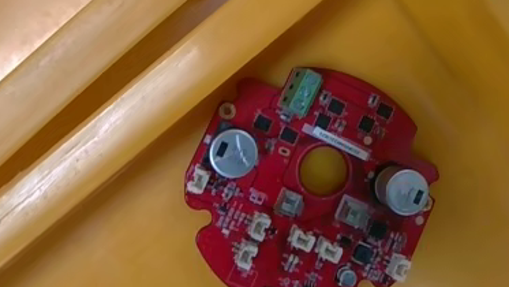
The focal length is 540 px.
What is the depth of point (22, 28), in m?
0.190
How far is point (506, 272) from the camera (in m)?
0.223
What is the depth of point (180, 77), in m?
0.136
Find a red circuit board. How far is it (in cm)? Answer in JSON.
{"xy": [367, 129], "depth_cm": 20.4}
